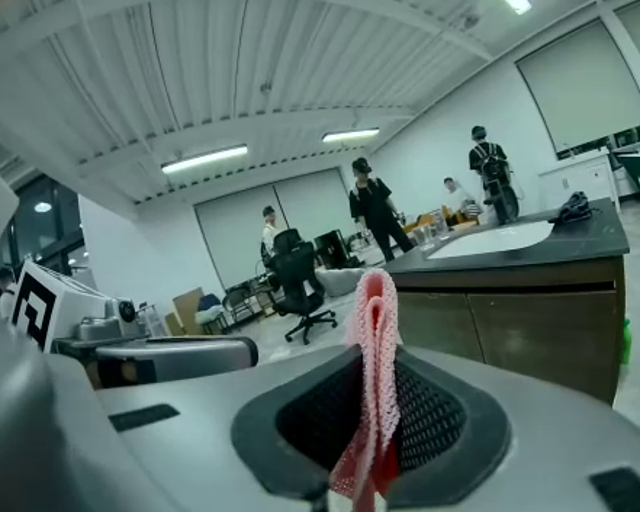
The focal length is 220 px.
Q: Tell me: pixel (230,312) or pixel (549,110), which is nearer the camera?
A: Pixel (549,110)
Q: Compare the depth of pixel (359,131) and pixel (234,109). Which is farther?
A: Pixel (359,131)
Q: depth check: pixel (427,90) beyond pixel (452,42)?
A: Yes
Q: How far is pixel (305,100) from me, looking through this camera in m?
A: Around 2.72 m
Q: Using depth, how far is pixel (359,131) from pixel (427,90) in m?
A: Around 1.54 m
Q: How far is it from pixel (549,110) over to pixel (305,100) in m?
A: Around 3.71 m
Q: distance pixel (452,42) and pixel (234,109)
Use m.
A: Around 3.04 m
